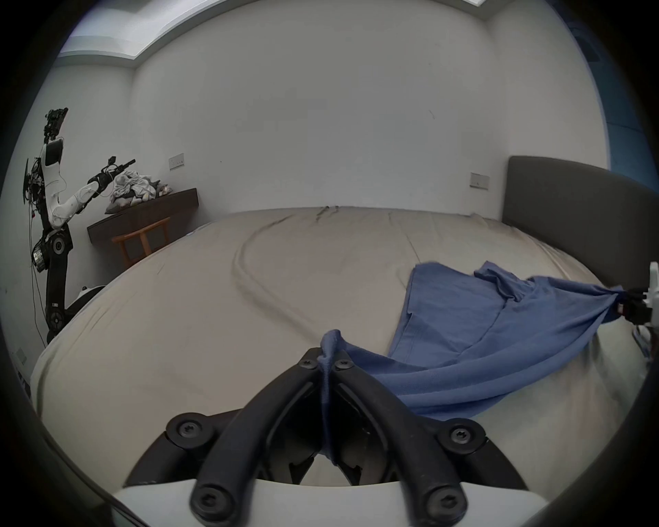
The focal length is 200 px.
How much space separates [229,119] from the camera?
92.7 centimetres

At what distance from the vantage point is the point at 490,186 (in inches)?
38.94

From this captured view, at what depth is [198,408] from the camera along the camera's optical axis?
0.157 m

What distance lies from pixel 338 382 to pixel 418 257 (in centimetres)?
50.2

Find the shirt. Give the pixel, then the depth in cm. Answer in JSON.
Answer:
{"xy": [464, 338], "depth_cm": 23.6}

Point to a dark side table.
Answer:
(142,221)

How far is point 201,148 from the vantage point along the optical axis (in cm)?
101.4

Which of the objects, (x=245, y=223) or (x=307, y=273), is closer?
(x=307, y=273)

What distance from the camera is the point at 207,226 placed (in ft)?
3.033

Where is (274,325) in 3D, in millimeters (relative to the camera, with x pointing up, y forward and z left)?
(-98, 297, 90)

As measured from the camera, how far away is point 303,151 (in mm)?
1027

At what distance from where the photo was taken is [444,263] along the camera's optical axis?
0.474 meters

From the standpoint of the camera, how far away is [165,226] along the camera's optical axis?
42.13 inches

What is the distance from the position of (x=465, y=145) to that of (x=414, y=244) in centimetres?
96.2

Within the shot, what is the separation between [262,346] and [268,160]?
1139 millimetres

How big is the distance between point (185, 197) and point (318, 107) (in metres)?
1.042

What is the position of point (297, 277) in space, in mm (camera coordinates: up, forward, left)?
(-30, 430, 73)

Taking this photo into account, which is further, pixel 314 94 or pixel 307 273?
pixel 314 94

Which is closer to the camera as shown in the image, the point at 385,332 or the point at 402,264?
the point at 385,332
